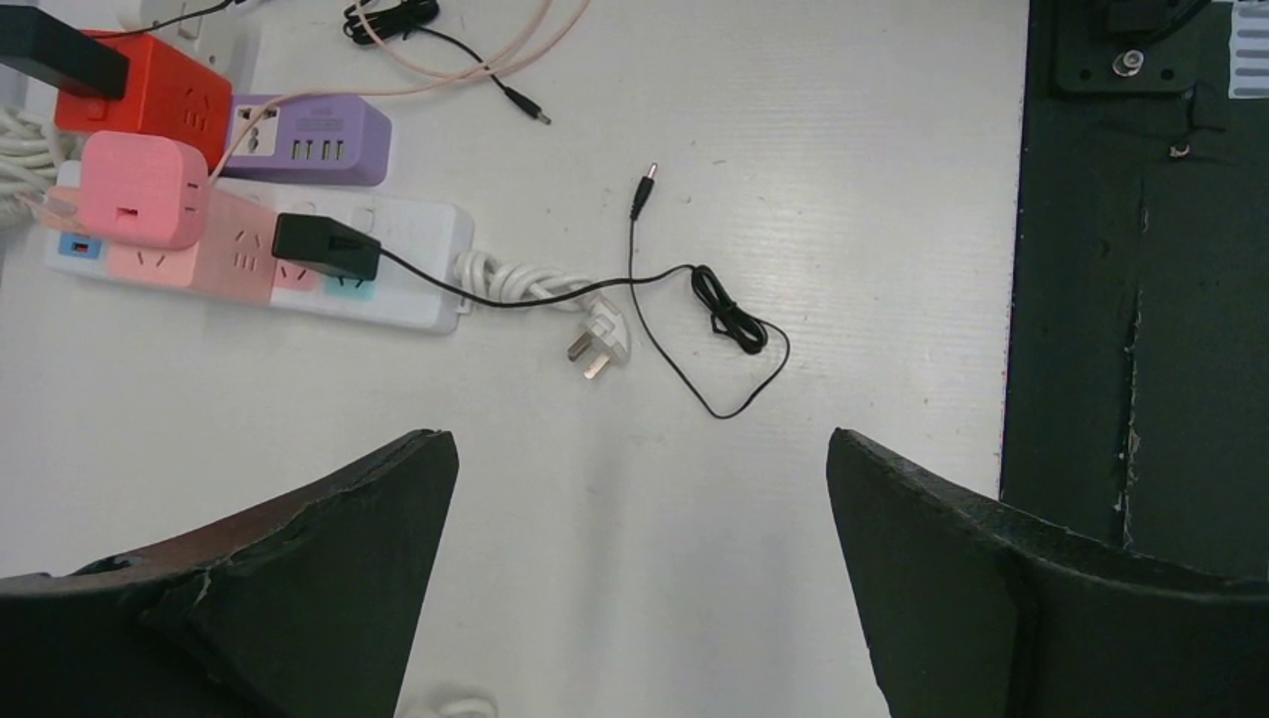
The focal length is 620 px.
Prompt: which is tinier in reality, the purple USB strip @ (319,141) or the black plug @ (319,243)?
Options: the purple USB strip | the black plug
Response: the black plug

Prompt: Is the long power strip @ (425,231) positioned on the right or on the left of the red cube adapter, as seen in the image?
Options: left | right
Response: right

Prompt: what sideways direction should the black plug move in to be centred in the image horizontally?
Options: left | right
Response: right

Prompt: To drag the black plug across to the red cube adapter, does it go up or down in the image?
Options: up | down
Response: up

